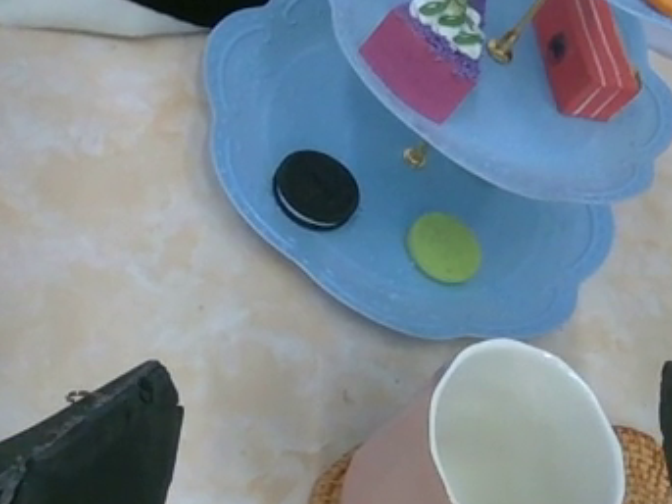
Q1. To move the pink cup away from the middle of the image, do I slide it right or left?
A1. right

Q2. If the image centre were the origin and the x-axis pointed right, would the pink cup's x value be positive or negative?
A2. positive

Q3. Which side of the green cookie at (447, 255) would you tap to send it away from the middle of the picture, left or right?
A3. left

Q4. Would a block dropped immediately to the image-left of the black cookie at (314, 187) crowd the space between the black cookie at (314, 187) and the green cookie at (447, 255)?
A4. no

